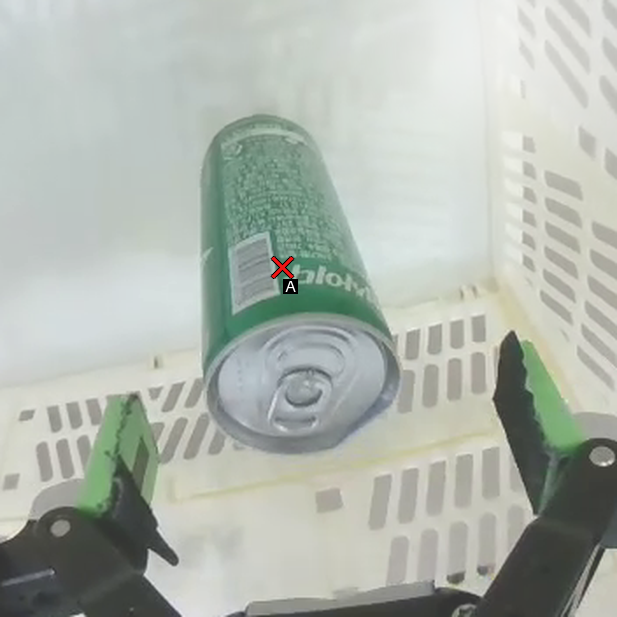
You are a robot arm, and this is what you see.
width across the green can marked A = 49 millimetres.
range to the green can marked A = 168 millimetres.
